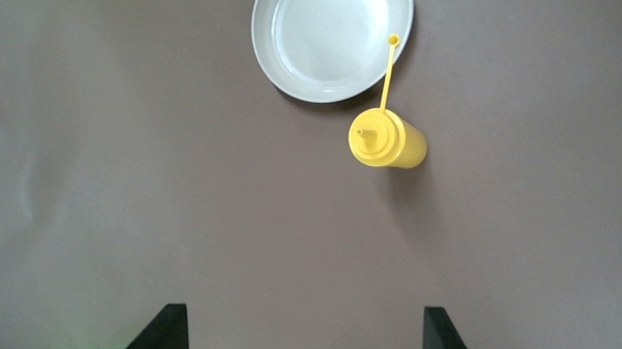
<question>Out of the yellow squeeze bottle @ column 385, row 140 and the plate @ column 331, row 1, which is closer to the end effector?</question>
<answer>The yellow squeeze bottle.</answer>
